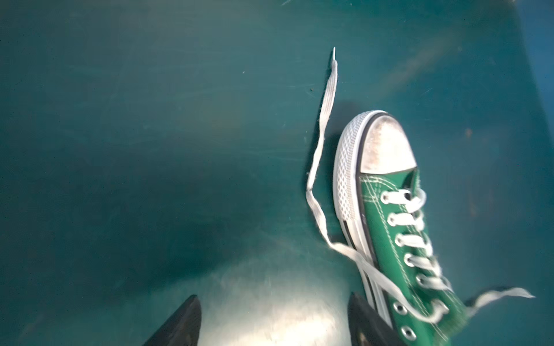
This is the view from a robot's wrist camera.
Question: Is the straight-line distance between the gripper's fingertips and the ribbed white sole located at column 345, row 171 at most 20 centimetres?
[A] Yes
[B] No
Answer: [A]

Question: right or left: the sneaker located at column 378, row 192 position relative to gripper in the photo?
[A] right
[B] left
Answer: [A]

